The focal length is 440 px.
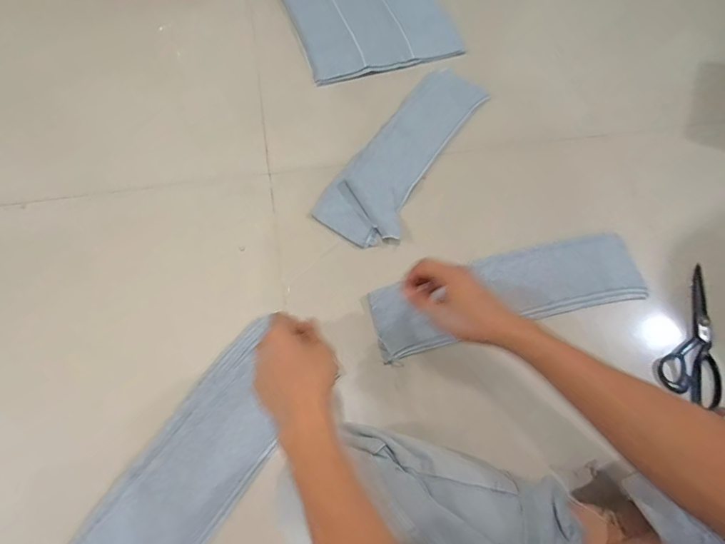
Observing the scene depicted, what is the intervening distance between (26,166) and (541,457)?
1.013m

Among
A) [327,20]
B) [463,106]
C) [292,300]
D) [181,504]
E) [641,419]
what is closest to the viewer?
[641,419]

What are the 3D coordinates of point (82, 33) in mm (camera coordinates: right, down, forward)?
(-591, -502, 919)

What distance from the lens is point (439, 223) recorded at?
728 mm

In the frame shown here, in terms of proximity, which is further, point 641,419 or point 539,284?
point 539,284

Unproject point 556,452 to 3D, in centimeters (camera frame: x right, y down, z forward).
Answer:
(24.7, 23.0, 55.5)

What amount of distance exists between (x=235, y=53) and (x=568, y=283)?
28.95 inches

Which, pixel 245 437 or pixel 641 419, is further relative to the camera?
pixel 245 437

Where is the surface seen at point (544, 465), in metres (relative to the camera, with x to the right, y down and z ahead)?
(0.228, 0.243, 0.548)

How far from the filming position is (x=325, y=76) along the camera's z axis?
82.5cm

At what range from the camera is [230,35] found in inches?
34.13

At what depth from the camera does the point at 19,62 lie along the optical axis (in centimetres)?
91.2

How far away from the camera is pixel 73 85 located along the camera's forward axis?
90.1 centimetres

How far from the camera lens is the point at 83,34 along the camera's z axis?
0.919 metres

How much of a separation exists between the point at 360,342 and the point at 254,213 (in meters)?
0.257

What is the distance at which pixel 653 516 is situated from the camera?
44.9 cm

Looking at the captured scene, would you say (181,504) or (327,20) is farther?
(327,20)

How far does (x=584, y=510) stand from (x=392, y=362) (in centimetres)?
26.9

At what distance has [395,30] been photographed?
0.868m

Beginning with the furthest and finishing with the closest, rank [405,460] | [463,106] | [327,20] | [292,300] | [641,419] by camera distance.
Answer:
[327,20] > [463,106] > [292,300] > [405,460] > [641,419]

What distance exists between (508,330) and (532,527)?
0.190 m

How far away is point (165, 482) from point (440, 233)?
1.678 feet

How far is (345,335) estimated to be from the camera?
59.4 centimetres
